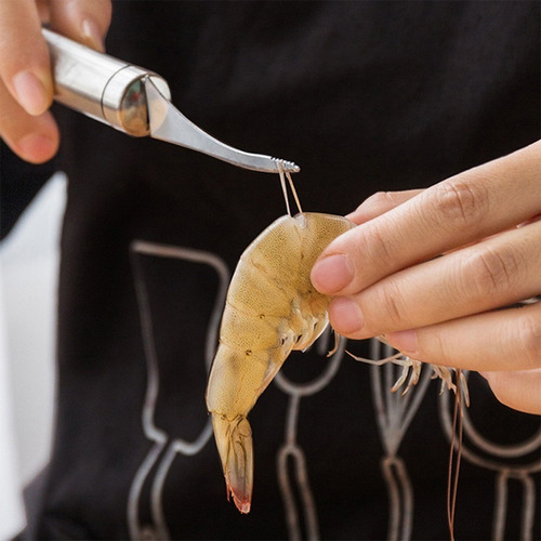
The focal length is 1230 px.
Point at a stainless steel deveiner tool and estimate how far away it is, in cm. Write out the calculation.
Pixel: (135, 102)
Endpoints: (42, 30), (295, 171)
Apparent size = √((295 − 42)² + (171 − 30)²) = 290 px
Physical size ≈ 7.6 cm
Distance from the camera = focal length × physical size / apparent size = 1230 × 7.6 / 290 = 32.2 cm
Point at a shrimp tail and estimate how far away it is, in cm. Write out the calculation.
Pixel: (236, 458)
Endpoints: (224, 416), (245, 512)
Apparent size = √((245 − 224)² + (512 − 416)²) = 98 px
Physical size ≈ 2.6 cm
Distance from the camera = focal length × physical size / apparent size = 1230 × 2.6 / 98 = 32.6 cm
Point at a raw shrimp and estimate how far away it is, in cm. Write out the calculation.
Pixel: (265, 331)
Endpoints: (228, 493), (306, 212)
Apparent size = √((306 − 228)² + (493 − 212)²) = 292 px
Physical size ≈ 7.5 cm
Distance from the camera = focal length × physical size / apparent size = 1230 × 7.5 / 292 = 31.6 cm
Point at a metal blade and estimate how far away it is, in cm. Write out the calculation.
Pixel: (199, 139)
Endpoints: (148, 109), (295, 172)
Apparent size = √((295 − 148)² + (172 − 109)²) = 160 px
Physical size ≈ 4.2 cm
Distance from the camera = focal length × physical size / apparent size = 1230 × 4.2 / 160 = 32.3 cm
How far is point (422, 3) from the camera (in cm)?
41.4
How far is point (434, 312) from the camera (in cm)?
30.3
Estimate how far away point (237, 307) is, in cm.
31.7
